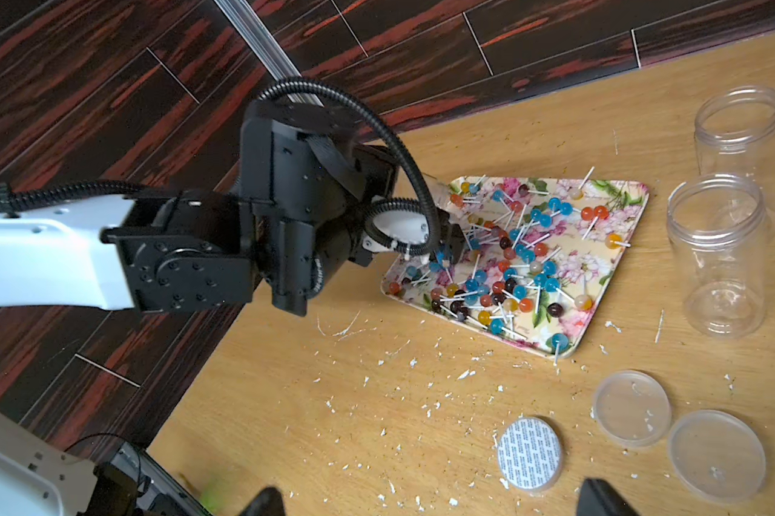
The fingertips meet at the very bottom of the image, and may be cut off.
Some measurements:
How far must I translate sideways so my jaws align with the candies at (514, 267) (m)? right: 0.102
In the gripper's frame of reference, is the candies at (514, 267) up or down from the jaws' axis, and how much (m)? down: 0.116
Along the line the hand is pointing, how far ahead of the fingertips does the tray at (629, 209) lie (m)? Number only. 0.357
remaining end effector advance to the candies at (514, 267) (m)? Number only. 0.363
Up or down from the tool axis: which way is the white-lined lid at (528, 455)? down
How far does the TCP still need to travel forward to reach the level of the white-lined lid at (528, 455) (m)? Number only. 0.175
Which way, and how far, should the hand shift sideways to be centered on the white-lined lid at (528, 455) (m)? right: 0.084
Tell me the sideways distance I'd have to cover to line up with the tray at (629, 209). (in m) right: 0.216
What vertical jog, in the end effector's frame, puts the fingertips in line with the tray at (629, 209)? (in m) down: 0.049
